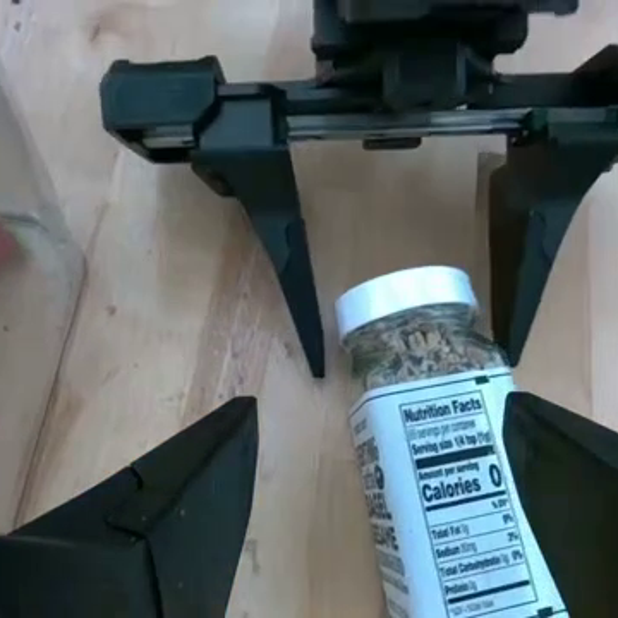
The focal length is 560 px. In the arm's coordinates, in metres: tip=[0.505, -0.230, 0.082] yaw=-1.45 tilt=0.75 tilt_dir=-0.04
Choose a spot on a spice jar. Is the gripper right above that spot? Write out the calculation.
Spice jar: pixel (433, 455)
Where the gripper would land: (320, 465)
Offset right in the picture ≈ 0.024 m
Offset up in the picture ≈ -0.003 m
Picture right, in the arm's axes = (cos(yaw), sin(yaw)) = (cos(-1.45), sin(-1.45)) = (0.121, -0.993)
Picture up, in the arm's axes = (-sin(yaw), cos(yaw)) = (0.993, 0.121)
Move = offset right × picture right + offset up × picture up = 0.024 × (0.121, -0.993) + (-0.003) × (0.993, 0.121) = (0.000, -0.024) m
New position = tip + move = (0.505, -0.230) + (0.000, -0.024) = (0.505, -0.254) m
Length of the move = √(0.000² + (-0.024)²) = 0.024 m
Lined up (within 0.02 m)? 0.024 ≥ 0.02, so no
